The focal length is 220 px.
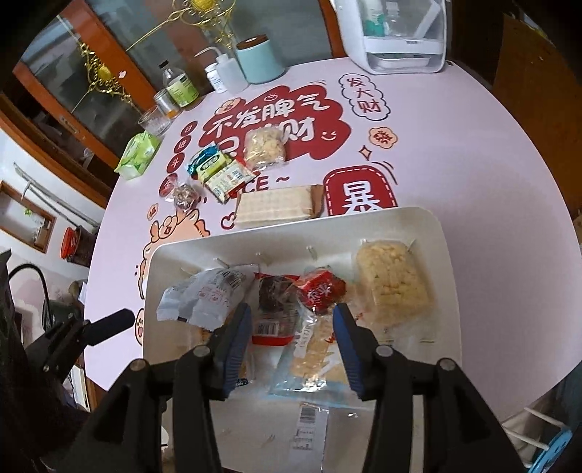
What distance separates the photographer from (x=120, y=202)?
47.0cm

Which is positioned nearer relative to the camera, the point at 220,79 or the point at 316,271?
the point at 316,271

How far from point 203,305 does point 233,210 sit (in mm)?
180

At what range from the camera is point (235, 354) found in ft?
0.266

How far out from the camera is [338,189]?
29.8cm

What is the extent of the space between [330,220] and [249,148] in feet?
0.743

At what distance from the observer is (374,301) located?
7.10 inches

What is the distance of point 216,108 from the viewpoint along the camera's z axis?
0.489 meters

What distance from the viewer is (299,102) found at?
0.401 metres

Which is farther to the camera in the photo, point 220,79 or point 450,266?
point 220,79

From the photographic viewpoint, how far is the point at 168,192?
0.404 m

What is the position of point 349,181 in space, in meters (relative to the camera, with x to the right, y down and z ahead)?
(0.081, -0.097, 0.298)

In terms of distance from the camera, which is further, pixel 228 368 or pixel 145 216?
pixel 145 216

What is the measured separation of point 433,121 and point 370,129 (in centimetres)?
13.5

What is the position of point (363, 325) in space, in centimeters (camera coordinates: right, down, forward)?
(6.7, 7.0, 19.1)

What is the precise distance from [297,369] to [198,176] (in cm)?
36.2

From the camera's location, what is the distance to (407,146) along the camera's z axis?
0.295 meters

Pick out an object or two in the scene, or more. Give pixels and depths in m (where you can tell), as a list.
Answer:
- red packet (319, 291): 0.196 m
- white tray (291, 222)
- clear cracker bag (313, 361)
- puffed-rice block (392, 283): 0.185 m
